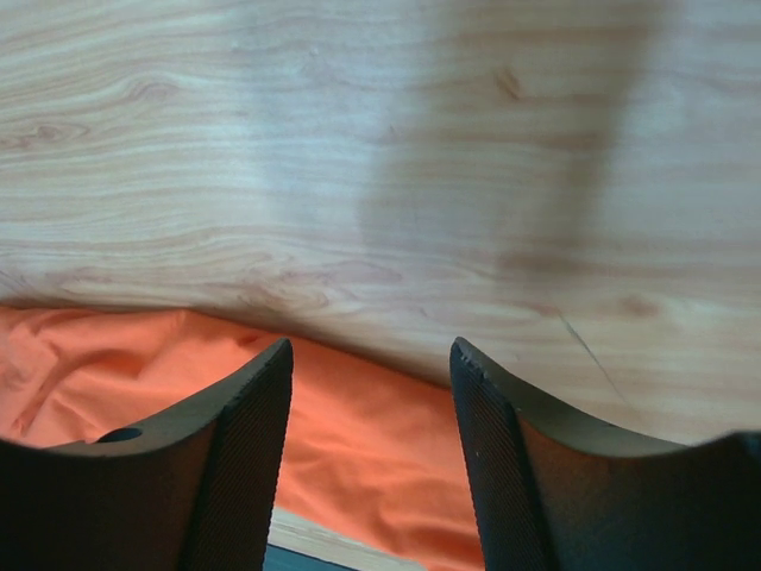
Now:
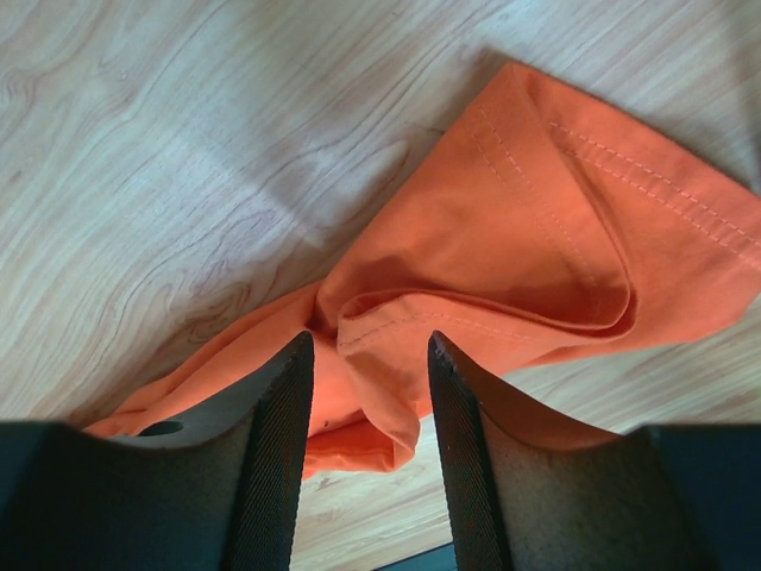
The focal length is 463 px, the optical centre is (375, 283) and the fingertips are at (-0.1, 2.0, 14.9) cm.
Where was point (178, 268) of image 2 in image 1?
[288, 253]
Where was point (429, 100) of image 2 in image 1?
[584, 307]
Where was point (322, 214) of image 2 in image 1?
[435, 306]
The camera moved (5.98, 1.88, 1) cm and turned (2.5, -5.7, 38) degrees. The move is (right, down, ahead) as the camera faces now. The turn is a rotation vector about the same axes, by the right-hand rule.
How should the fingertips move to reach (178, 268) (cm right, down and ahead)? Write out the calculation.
Match in image 1: (288, 253)
Lens distortion: small
With the camera's turn undone = (288, 253) rotated by (-2.5, 5.7, -38) degrees = (338, 317)
Shift in x = 338 − 178 = 160 px
Pixels from centre = 338 − 375 = -37 px
Depth = (focal length × move right − pixels from centre × move ahead) / shift = (463 × 5.98 − (-37) × 1) / 160 = (2768.74 − (-37)) / 160 = 2805.74 / 160 = 17.5 cm
Right of the camera = (x − centre x) × depth / focal length = (178 − 375) × 17.5 / 463 = -7.4 cm
Down from the camera = (y − centre y) × depth / focal length = (268 − 283) × 17.5 / 463 = -0.6 cm
Offset = (right, down, depth) − fingertips = (-7.4, -0.6, 17.5) − (-0.1, 2.0, 14.9) = (-7.3, -2.6, 2.6) cm
Between the fingers? no
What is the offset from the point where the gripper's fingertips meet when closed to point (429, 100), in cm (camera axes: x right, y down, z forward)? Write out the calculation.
Match in image 1: (584, 307)
Lens distortion: small
With the camera's turn undone = (584, 307) rotated by (-2.5, 5.7, -38) degrees = (613, 172)
Shift in x = 613 − 429 = 184 px
Pixels from centre = 613 − 375 = 238 px
Depth = (focal length × move right − pixels from centre × move ahead) / shift = (463 × 5.98 − 238 × 1) / 184 = (2768.74 − 238) / 184 = 2530.74 / 184 = 13.8 cm
Right of the camera = (x − centre x) × depth / focal length = (429 − 375) × 13.8 / 463 = 1.6 cm
Down from the camera = (y − centre y) × depth / focal length = (100 − 283) × 13.8 / 463 = -5.5 cm
Offset = (right, down, depth) − fingertips = (1.6, -5.5, 13.8) − (-0.1, 2.0, 14.9) = (1.7, -7.5, -1.1) cm
Between the fingers? no
